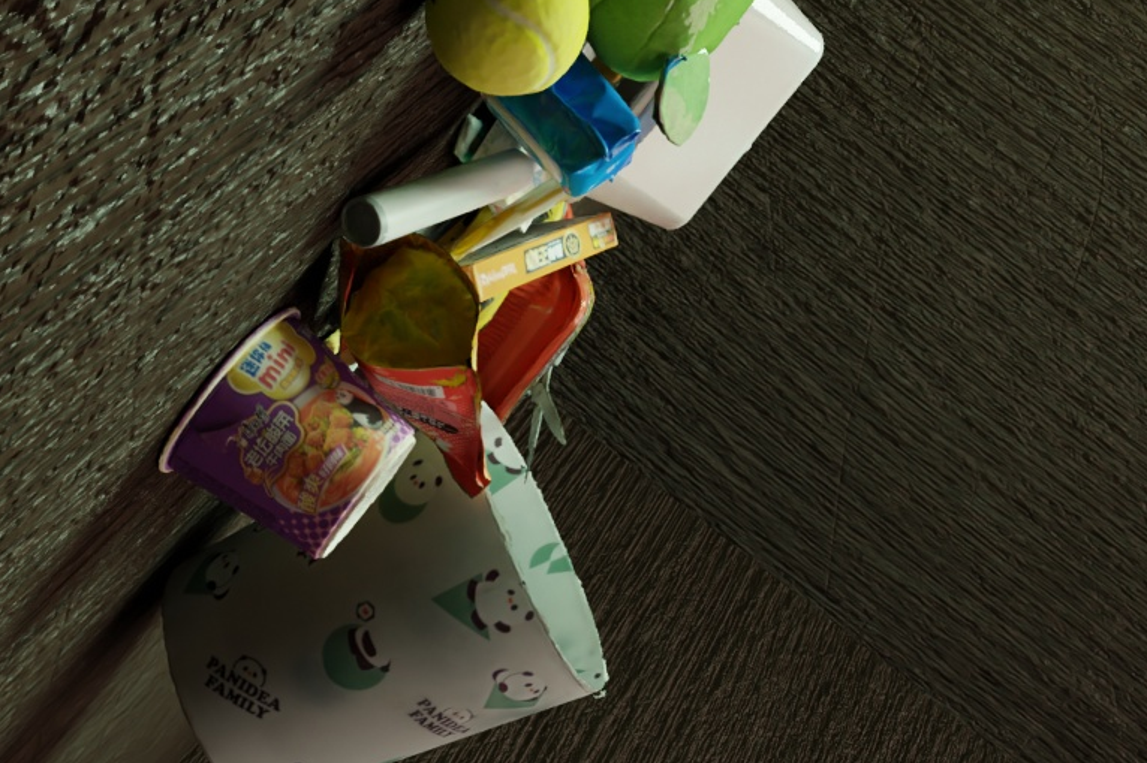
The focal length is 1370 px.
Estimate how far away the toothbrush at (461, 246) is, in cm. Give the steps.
Opposite edges: (339, 297), (571, 211)
Actual size parallel to the image plane ≈ 15.0 cm
Apparent size = √((571 − 339)² + (297 − 211)²) = 247 px
Distance from the camera = focal length × actual size / apparent size = 1370 × 15.0 / 247 = 83.2 cm
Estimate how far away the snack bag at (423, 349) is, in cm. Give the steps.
Opposite edges: (448, 251), (459, 486)
Actual size parallel to the image plane ≈ 13.6 cm
Apparent size = √((459 − 448)² + (486 − 251)²) = 235 px
Distance from the camera = focal length × actual size / apparent size = 1370 × 13.6 / 235 = 79.3 cm
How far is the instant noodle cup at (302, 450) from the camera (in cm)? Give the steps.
Opposite edges: (293, 309), (170, 473)
Actual size parallel to the image plane ≈ 10.8 cm
Apparent size = √((293 − 170)² + (473 − 309)²) = 205 px
Distance from the camera = focal length × actual size / apparent size = 1370 × 10.8 / 205 = 72.2 cm
